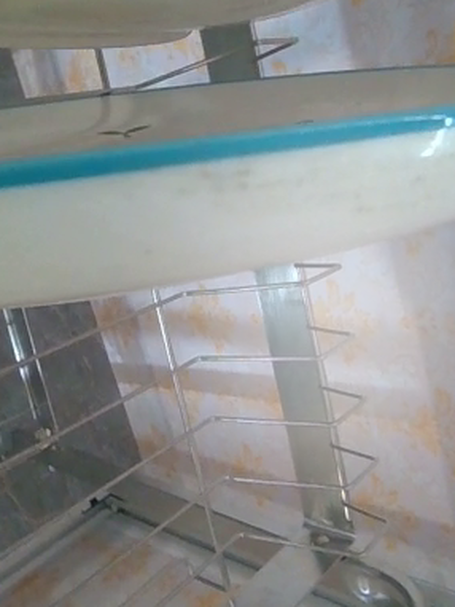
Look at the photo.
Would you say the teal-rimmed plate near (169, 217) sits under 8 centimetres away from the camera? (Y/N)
Y

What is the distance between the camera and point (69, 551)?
approx. 63.2 centimetres

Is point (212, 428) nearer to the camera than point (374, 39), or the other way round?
point (374, 39)

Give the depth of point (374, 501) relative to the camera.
approx. 45.3 centimetres

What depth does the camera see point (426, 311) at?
approx. 36.9 centimetres

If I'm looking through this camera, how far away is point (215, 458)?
approx. 56.5 centimetres

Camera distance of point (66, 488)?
approx. 59.0 centimetres

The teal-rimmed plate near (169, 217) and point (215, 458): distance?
approx. 53.4 centimetres

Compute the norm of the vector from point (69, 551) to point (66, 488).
approx. 8.7 centimetres

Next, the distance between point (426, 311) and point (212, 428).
approx. 25.0 centimetres

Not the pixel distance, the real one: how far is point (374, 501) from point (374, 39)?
approx. 30.7 centimetres

